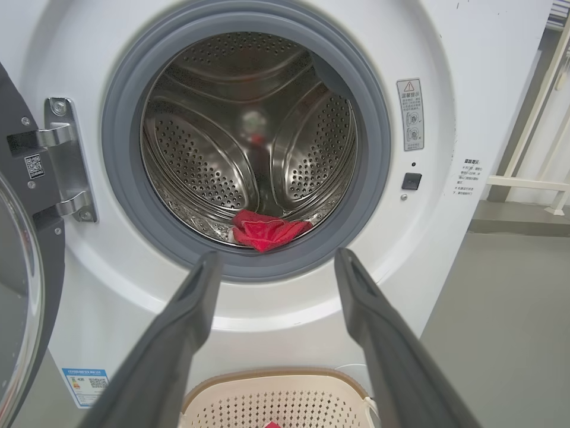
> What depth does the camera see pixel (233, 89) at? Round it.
23 inches
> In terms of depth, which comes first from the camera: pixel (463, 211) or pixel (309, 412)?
Pixel (463, 211)
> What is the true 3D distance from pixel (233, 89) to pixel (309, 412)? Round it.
24 inches
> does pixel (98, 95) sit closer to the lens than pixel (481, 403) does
Yes
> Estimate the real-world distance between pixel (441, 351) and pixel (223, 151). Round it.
27 inches
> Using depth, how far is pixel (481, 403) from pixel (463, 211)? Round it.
18 inches
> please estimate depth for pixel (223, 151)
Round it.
27 inches
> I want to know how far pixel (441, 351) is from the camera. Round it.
27 inches
